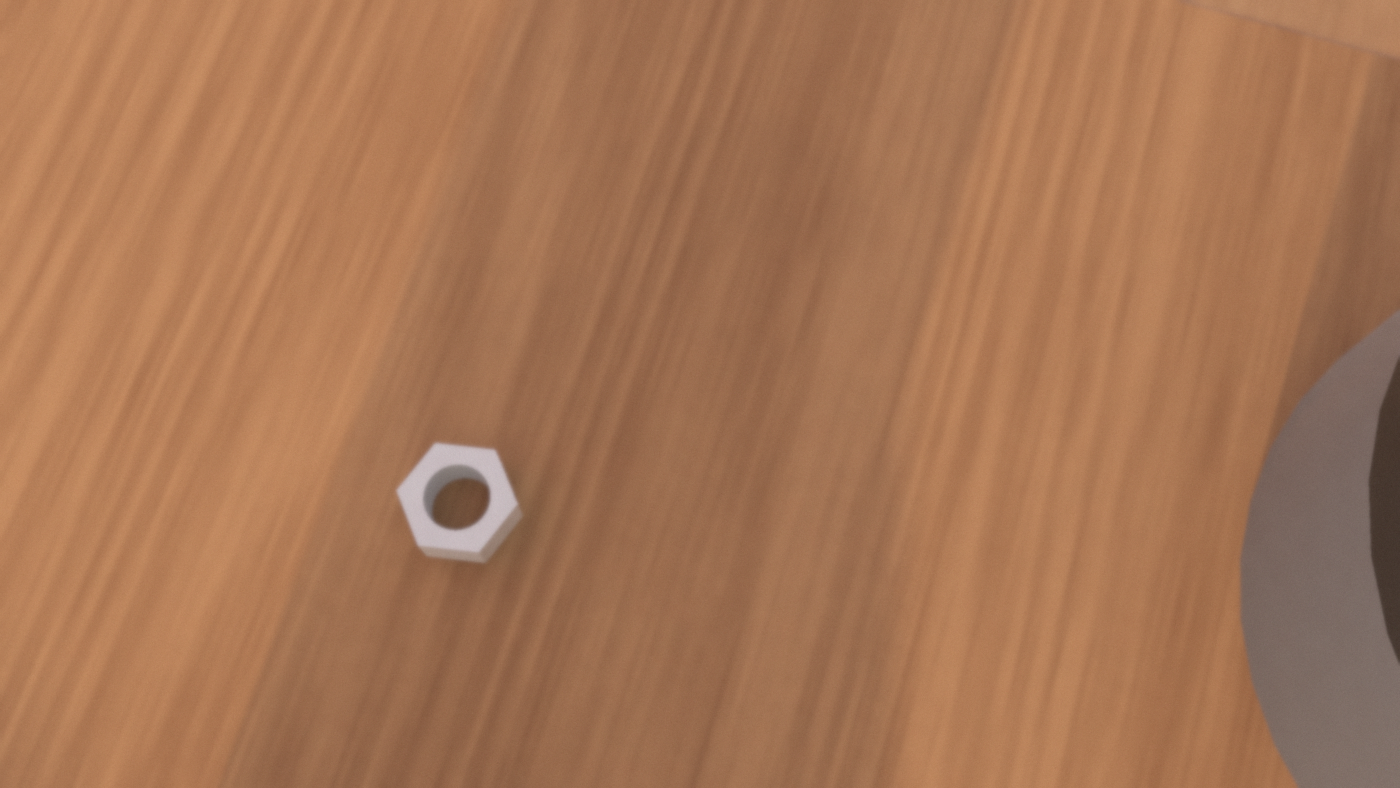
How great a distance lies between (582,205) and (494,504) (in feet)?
0.144

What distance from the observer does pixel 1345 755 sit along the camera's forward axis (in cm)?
17.4

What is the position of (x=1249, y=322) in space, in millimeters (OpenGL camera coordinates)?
(71, 9, -208)

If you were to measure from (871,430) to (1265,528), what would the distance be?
4.9cm

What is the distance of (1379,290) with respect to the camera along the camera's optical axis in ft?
0.686

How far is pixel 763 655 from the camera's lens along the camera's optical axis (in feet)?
0.640

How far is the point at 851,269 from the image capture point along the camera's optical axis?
0.688 feet

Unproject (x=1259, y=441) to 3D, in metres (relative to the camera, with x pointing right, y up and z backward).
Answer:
(0.071, -0.006, -0.203)

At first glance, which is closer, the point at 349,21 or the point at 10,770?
the point at 10,770

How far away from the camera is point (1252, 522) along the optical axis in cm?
19.7

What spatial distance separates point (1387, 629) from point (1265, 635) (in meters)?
0.033

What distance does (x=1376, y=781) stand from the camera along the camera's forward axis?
16.9 cm

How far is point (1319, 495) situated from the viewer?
17.5 centimetres

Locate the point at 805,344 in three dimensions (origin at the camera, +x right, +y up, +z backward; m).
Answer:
(0.014, 0.006, -0.207)

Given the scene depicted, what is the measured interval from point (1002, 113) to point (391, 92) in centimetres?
8.3

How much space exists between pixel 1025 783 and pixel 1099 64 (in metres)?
0.097

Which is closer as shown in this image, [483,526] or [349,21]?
[483,526]

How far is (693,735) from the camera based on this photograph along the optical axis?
0.630 ft

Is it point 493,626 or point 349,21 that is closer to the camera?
point 493,626

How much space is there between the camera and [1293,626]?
0.180 metres

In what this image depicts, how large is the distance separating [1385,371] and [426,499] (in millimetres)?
110
